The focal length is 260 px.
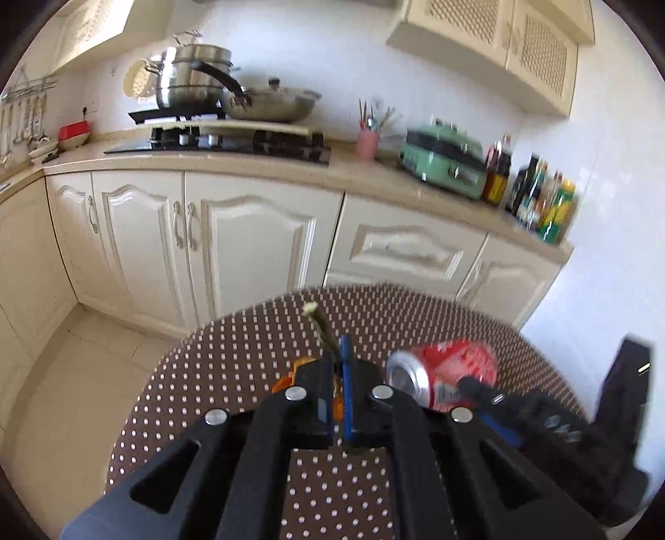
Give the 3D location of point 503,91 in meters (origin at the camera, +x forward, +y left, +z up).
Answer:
(0.710, -0.740, 0.821)

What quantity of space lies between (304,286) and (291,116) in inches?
20.30

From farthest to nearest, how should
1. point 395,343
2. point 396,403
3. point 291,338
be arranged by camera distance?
1. point 395,343
2. point 291,338
3. point 396,403

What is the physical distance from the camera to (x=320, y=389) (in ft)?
0.277

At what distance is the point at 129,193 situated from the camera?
533 mm

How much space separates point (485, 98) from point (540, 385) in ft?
3.913

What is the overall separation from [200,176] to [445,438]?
656mm

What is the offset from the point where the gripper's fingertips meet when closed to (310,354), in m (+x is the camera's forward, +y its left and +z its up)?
(0.108, 0.023, -0.039)

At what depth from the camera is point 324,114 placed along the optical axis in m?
0.906

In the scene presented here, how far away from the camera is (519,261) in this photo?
648 mm

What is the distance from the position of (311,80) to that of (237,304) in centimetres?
91.6

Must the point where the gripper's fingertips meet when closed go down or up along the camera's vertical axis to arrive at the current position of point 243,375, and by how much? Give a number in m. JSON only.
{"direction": "down", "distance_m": 0.051}

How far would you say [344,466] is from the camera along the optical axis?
0.497 feet

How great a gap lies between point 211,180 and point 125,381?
86.6 cm

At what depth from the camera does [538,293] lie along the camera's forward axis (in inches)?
28.49

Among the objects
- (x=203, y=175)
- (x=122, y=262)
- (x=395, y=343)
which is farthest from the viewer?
(x=122, y=262)

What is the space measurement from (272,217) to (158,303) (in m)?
0.578

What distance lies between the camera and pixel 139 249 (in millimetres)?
642

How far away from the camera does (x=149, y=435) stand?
0.130m

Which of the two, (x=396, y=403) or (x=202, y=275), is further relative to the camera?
(x=202, y=275)

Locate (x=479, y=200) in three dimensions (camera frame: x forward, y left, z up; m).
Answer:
(0.799, -0.528, 0.284)

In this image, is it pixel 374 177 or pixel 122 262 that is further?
pixel 122 262

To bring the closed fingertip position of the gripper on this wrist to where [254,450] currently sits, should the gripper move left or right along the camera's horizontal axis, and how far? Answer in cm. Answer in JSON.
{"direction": "left", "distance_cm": 2.1}

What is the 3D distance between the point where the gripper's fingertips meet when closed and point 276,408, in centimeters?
6.3

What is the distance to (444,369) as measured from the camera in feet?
0.643

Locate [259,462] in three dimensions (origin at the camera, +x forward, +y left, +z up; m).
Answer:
(0.049, 0.018, -0.046)

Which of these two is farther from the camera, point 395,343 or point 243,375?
point 395,343
